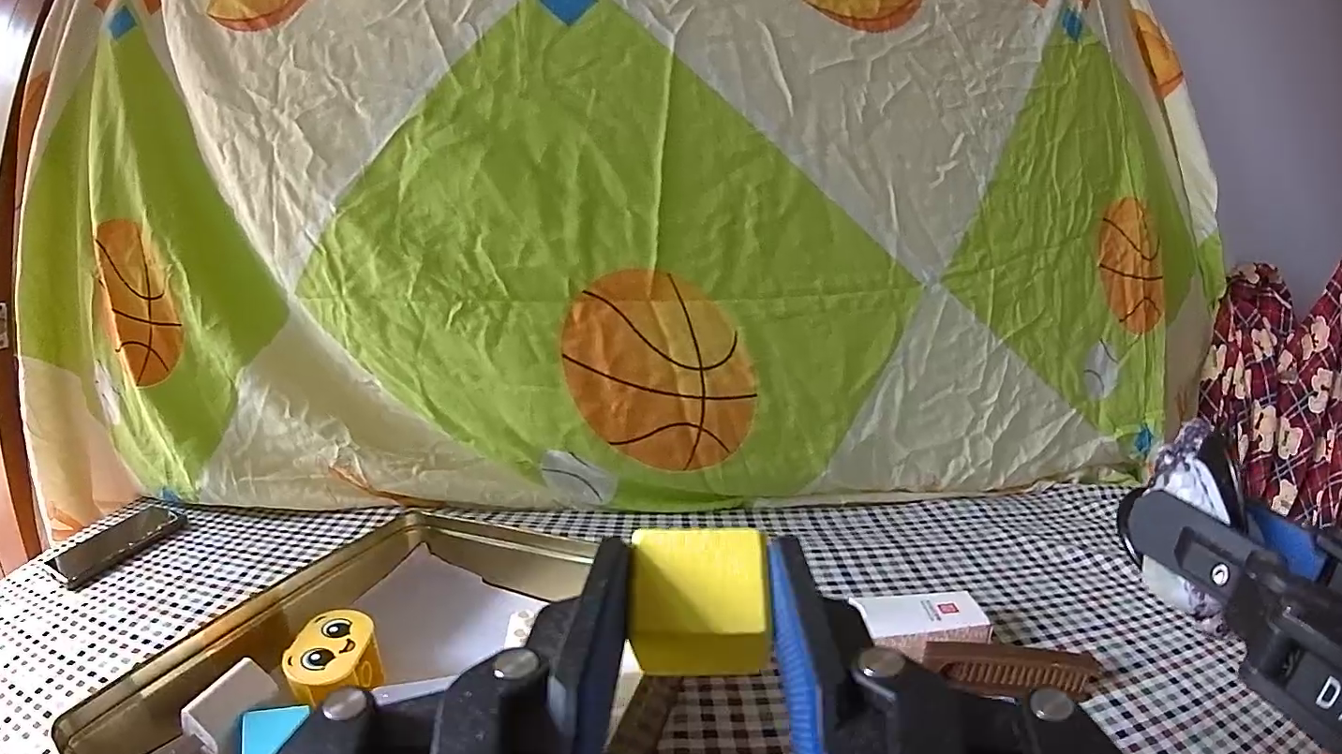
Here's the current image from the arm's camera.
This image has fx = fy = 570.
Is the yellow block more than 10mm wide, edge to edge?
yes

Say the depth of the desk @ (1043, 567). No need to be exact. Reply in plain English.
In camera coordinates, the desk has a depth of 386mm.

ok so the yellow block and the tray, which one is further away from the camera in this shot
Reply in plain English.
Checking the yellow block against the tray, the farther from the camera turns out to be the tray.

